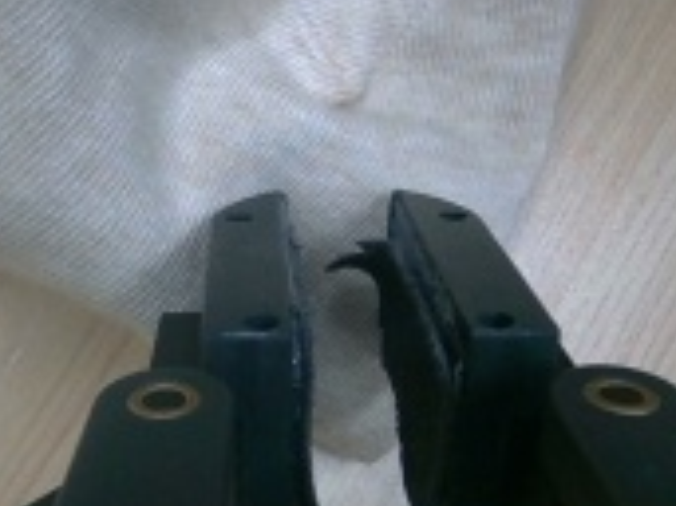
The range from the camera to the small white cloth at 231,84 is 107 millimeters.
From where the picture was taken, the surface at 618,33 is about 151 millimeters away.
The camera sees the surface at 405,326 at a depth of 88 millimeters.
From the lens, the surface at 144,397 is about 67 millimeters away.
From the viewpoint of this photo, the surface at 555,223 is 143 millimeters away.
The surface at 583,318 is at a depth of 142 millimeters.
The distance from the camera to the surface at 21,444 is 114 millimeters.
